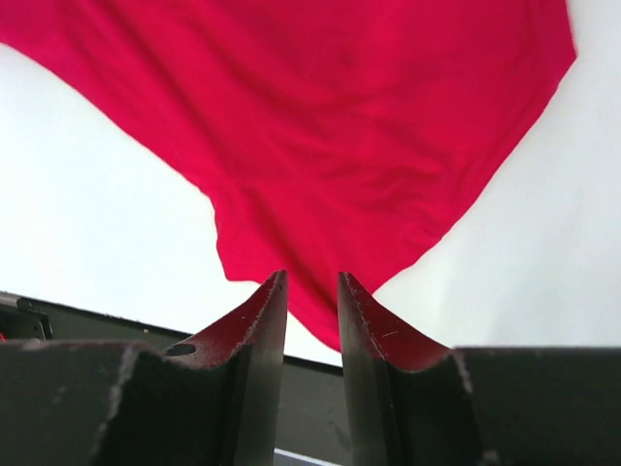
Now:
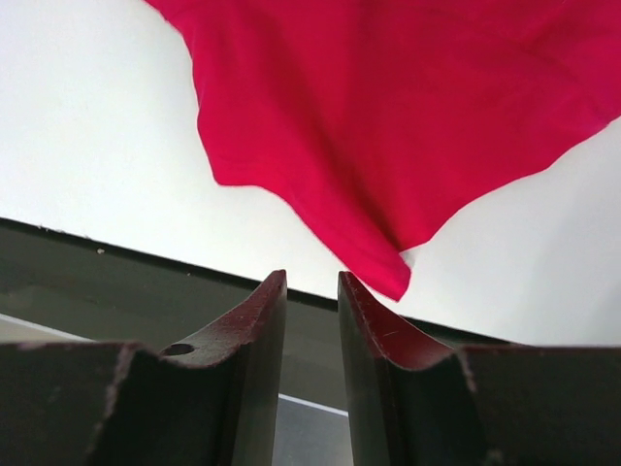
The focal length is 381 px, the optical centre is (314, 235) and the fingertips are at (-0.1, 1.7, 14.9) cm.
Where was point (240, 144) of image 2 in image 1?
[241, 255]
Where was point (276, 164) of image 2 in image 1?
[262, 267]
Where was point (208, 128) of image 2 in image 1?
[222, 247]
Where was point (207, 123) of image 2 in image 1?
[222, 244]
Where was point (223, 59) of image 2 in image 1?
[231, 211]
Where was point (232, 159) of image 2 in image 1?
[236, 264]
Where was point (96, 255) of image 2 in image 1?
[143, 334]
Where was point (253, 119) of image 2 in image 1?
[248, 242]
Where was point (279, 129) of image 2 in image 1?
[263, 247]
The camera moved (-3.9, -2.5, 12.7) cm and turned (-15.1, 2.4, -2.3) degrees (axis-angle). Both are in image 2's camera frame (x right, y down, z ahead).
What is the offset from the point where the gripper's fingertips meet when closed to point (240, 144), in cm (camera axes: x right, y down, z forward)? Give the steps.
In image 1: (241, 255)
Lens distortion: small, but there's too little parallax to triangulate reliably
Depth: about 19.9 cm
Right of the camera = (x - centre x) * depth / focal length = (240 - 314) * 19.9 / 381 = -3.9 cm
Down from the camera = (y - centre y) * depth / focal length = (144 - 235) * 19.9 / 381 = -4.8 cm
Offset = (right, down, depth) - fingertips = (-3.9, -4.8, 19.9) - (-0.1, 1.7, 14.9) = (-3.8, -6.5, 5.0) cm
If I closed now, would that point be between the fingertips? no
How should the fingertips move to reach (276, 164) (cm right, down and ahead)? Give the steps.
In image 1: (262, 267)
Lens distortion: small
Without the rotation = (262, 267) rotated by (15.1, -2.4, 2.3) degrees = (246, 163)
Parallax in x = 246 - 276 = -30 px
Pixels from centre = 246 - 314 = -68 px
Depth = (focal length * move right - pixels from centre * move ahead) / parallax = (381 * (-3.9) - (-68) * 12.7) / (-30) = (-1485.9 - (-863.6)) / (-30) = -622.3 / (-30) = 20.7 cm
Right of the camera = (x - centre x) * depth / focal length = (276 - 314) * 20.7 / 381 = -2.1 cm
Down from the camera = (y - centre y) * depth / focal length = (164 - 235) * 20.7 / 381 = -3.9 cm
Offset = (right, down, depth) - fingertips = (-2.1, -3.9, 20.7) - (-0.1, 1.7, 14.9) = (-2.0, -5.6, 5.8) cm
If I closed now, would that point be between the fingertips? no
